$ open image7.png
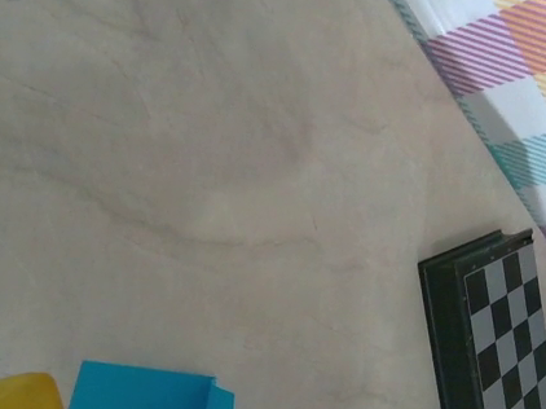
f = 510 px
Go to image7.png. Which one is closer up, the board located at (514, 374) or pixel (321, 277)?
pixel (321, 277)

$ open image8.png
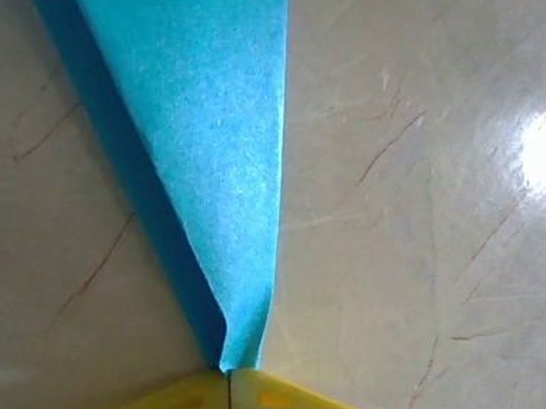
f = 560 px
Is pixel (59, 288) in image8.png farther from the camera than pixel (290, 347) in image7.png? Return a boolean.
False

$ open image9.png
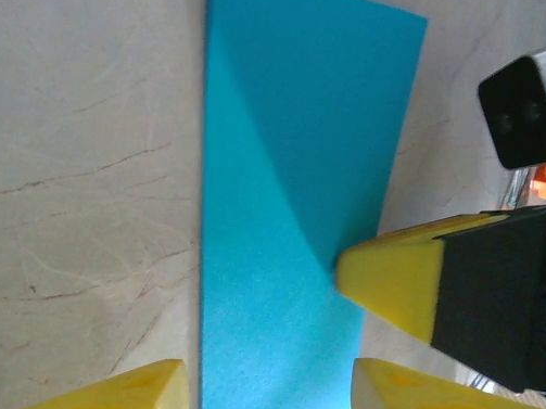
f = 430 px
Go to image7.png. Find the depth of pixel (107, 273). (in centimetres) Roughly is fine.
32

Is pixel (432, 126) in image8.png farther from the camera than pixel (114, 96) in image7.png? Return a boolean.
False

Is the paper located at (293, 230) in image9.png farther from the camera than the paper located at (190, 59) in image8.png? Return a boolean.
True

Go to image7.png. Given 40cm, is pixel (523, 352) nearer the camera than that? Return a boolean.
False

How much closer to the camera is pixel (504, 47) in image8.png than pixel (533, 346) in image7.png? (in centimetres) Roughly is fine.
46

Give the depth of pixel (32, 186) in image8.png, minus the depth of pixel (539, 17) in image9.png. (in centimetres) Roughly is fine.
-22

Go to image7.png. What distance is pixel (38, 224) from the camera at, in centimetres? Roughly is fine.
30

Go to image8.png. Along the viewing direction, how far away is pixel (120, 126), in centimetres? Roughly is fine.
7

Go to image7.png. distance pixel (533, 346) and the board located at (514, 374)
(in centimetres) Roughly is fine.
6

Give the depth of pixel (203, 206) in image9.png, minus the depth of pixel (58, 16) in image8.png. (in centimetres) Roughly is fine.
4

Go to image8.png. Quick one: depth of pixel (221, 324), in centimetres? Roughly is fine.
9

